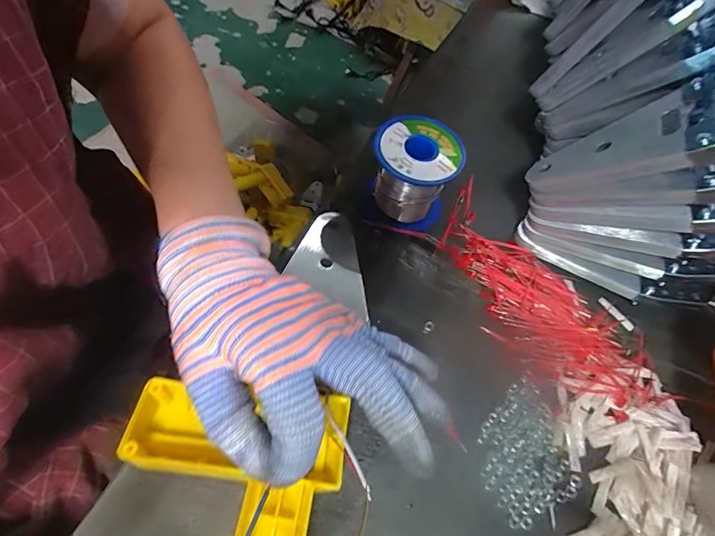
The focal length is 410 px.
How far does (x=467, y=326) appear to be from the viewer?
0.297 metres

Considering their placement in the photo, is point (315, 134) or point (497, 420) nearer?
point (497, 420)

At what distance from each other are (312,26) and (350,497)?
7.017 ft

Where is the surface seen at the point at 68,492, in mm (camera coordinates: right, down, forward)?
(-179, 139, 253)

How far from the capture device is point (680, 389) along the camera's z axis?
292mm

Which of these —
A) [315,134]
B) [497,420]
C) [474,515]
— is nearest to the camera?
[474,515]

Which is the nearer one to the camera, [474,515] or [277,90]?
[474,515]

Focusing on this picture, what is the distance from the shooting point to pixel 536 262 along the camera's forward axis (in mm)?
328

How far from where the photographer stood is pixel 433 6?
1013 millimetres

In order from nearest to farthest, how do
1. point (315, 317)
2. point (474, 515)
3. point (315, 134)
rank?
point (315, 317) < point (474, 515) < point (315, 134)

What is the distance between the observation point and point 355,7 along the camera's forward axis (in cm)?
187.1

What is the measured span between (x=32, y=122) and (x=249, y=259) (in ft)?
0.374

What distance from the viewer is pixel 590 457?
0.860ft

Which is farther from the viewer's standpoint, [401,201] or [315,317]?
[401,201]

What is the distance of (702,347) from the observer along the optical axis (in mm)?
315

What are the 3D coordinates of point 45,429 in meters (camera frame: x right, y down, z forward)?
(-0.206, 0.107, 0.270)

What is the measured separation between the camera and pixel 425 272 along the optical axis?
0.313m

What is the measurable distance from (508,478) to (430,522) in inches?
2.14

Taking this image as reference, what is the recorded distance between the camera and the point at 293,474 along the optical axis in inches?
6.92

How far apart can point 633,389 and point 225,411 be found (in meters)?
0.267

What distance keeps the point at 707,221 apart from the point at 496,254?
12.9 cm

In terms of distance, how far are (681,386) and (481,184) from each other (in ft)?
0.782

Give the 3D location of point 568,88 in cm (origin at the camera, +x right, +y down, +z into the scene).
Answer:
(16.1, -13.8, 31.3)
